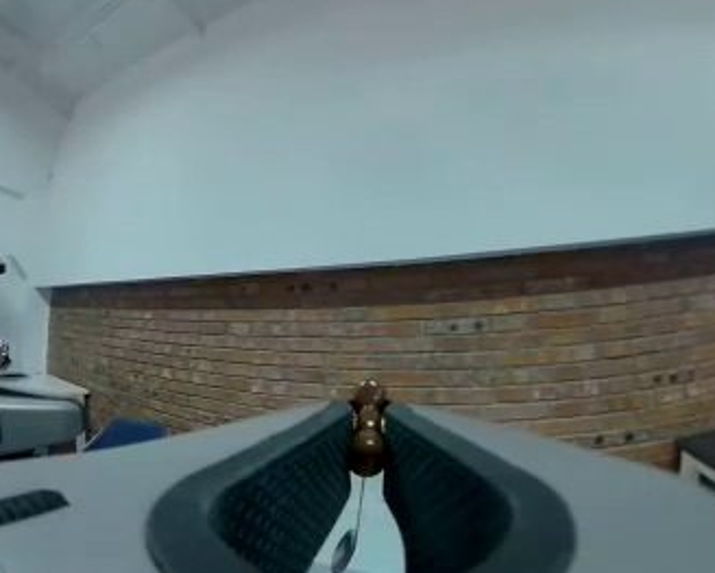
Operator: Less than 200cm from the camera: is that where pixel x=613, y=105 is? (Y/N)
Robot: Y
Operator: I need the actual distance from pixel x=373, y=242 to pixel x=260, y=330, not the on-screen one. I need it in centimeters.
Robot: My estimate is 63.2cm.
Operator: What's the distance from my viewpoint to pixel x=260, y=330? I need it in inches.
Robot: Close to 53.5in.
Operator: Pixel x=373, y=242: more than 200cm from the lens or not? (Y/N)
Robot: N
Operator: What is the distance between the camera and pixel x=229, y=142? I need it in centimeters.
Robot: Roughly 137.1cm.
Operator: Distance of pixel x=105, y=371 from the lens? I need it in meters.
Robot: Pixel x=105, y=371 sits about 1.740m away.
